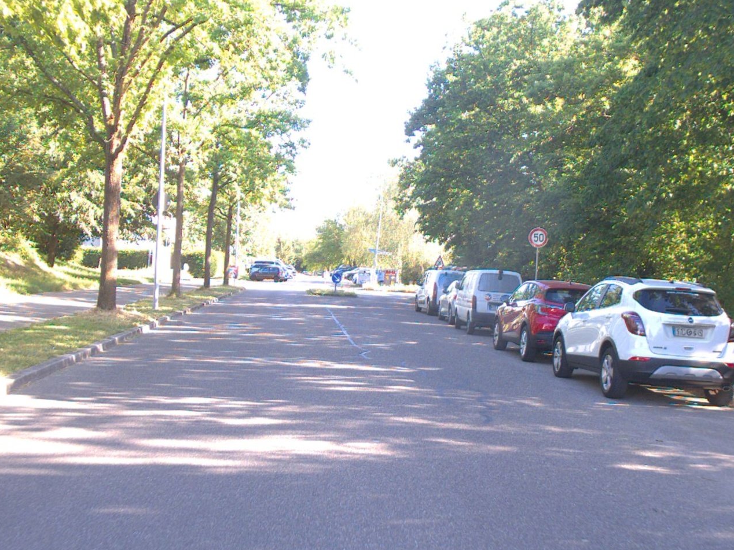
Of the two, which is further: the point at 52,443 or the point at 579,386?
the point at 579,386

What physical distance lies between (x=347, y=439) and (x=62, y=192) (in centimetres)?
3585

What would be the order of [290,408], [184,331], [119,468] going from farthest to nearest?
1. [184,331]
2. [290,408]
3. [119,468]

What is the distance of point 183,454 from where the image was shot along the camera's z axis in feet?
25.4

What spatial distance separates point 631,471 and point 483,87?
27.5m

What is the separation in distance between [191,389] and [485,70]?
951 inches

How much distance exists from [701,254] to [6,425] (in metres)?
14.8

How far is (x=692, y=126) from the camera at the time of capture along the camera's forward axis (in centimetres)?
1626

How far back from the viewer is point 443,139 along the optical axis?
33.2 m

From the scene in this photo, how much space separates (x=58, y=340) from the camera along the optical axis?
16601 millimetres

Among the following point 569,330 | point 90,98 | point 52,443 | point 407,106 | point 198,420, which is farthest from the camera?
point 407,106

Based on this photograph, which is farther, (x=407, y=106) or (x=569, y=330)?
(x=407, y=106)

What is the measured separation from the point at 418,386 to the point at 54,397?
4.65 metres

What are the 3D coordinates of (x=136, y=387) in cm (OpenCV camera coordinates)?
(-292, 136, 1184)

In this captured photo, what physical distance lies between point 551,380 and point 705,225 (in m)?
5.81

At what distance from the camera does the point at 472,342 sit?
22.5 metres

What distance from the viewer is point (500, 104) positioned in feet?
108

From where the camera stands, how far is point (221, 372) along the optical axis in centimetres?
1369

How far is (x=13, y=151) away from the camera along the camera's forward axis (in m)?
36.6

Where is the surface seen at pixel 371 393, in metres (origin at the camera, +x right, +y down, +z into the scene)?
(0.05, 1.41, 11.69)

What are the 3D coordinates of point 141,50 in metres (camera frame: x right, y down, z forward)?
(-5.65, -5.36, 23.37)

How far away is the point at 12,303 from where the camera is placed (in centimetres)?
2704
